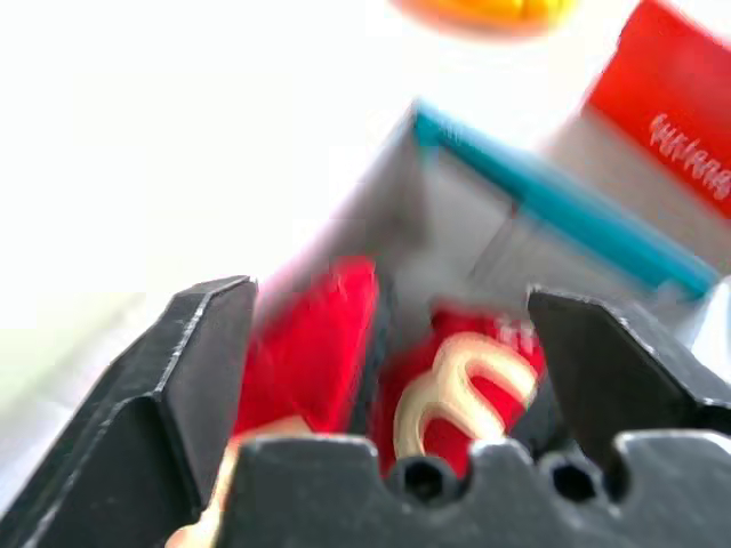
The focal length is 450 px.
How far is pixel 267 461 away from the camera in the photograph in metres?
0.05

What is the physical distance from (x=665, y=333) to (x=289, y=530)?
0.202 feet

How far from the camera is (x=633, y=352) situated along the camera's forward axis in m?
0.07

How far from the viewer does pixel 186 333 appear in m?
0.07

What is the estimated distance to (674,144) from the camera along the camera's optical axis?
0.27m

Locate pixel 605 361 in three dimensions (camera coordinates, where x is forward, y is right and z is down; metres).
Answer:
(0.074, 0.040, 0.014)

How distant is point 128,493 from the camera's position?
56 millimetres

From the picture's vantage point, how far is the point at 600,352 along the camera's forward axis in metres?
0.07

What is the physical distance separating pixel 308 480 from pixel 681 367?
0.05 metres

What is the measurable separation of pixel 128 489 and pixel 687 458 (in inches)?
2.63

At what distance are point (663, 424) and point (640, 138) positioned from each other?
284mm

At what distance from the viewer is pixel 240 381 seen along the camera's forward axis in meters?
0.09

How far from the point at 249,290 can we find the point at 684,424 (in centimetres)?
7.7

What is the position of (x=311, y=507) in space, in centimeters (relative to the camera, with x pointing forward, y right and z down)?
(4.6, -0.5, 2.4)

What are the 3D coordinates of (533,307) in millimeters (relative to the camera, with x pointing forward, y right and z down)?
(102, 39, 7)

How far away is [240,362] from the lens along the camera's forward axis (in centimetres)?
8.7

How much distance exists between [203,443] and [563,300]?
70 millimetres

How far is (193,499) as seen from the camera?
6.7 cm
